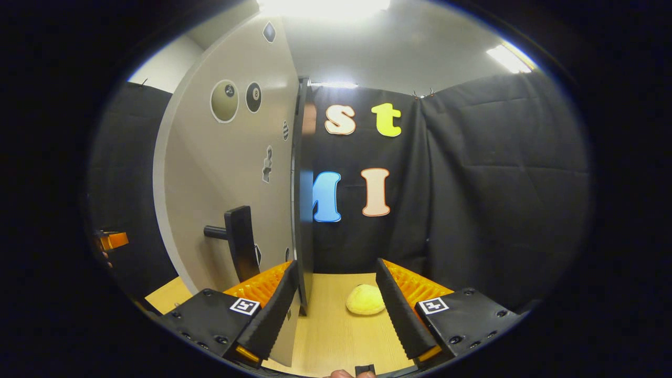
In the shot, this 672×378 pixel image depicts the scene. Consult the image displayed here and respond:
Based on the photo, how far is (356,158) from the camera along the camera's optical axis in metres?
0.364

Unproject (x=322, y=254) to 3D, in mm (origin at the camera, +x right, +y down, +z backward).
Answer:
(-35, 162, -362)

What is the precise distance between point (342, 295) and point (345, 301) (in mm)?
20

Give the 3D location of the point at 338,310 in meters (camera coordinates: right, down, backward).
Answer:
(0.002, 0.224, -0.217)

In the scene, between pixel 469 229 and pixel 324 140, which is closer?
pixel 469 229

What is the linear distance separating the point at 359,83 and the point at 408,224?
0.436 meters

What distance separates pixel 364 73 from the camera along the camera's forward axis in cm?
36.2

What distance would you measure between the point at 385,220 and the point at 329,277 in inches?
7.64

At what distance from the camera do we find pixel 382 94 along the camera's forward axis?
1.207 feet

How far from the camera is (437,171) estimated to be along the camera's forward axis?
315 millimetres

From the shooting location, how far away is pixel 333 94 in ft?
1.174

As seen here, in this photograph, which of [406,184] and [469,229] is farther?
[406,184]

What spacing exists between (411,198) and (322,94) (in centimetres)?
36.1

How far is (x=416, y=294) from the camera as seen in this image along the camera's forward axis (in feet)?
0.242

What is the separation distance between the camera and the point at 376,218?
1.213ft

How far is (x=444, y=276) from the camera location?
0.839ft

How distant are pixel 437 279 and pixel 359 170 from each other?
32.9 cm

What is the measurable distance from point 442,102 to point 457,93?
2.06 inches

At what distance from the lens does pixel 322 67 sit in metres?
0.347

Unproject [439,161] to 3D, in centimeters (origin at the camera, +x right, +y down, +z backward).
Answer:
(22.3, -7.8, -31.2)
